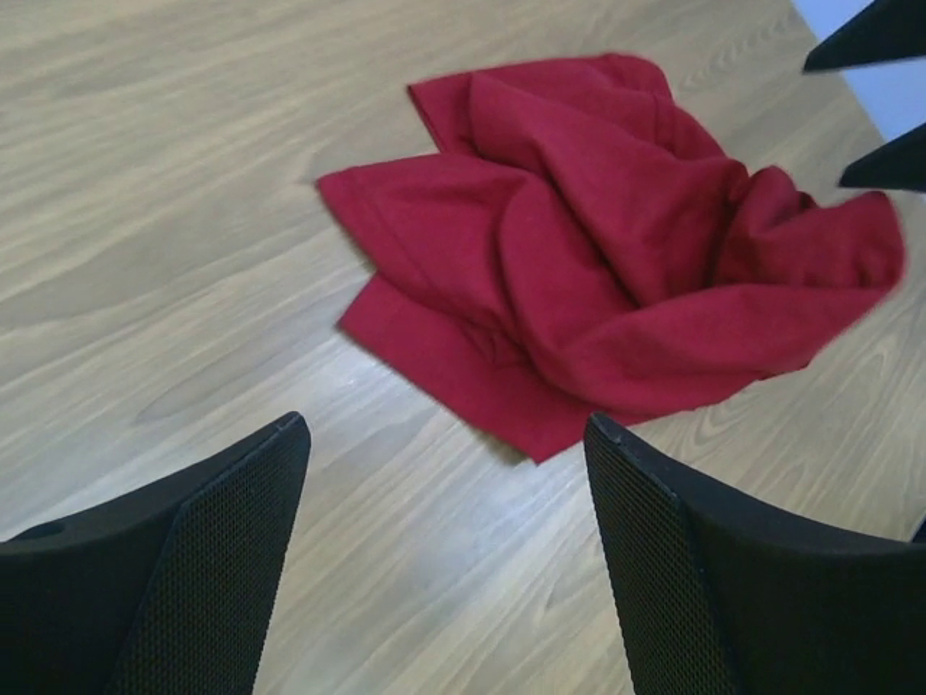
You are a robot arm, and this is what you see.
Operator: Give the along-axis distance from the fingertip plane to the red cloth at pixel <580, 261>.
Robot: 18.7 cm along the approach axis.
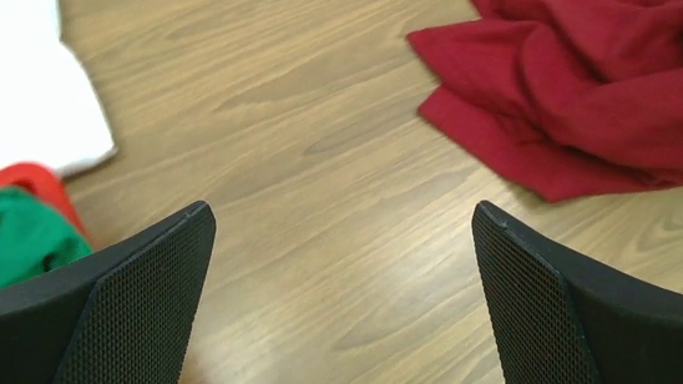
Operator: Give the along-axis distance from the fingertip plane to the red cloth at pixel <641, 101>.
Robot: 18.3 cm along the approach axis.
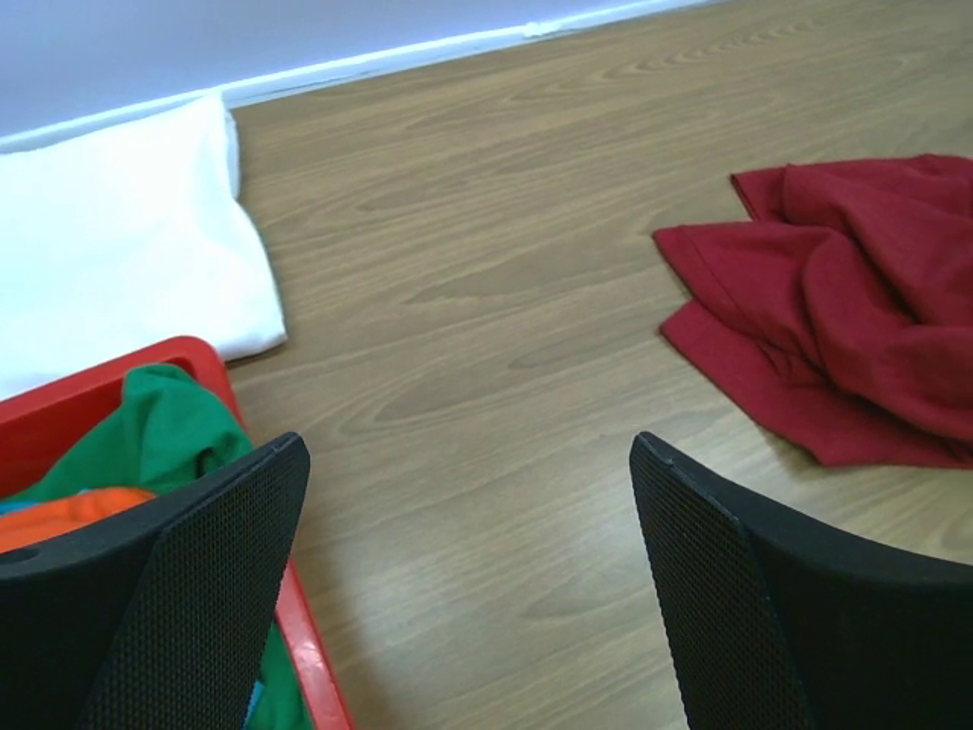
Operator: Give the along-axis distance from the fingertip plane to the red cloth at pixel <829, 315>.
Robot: 19.2 cm along the approach axis.
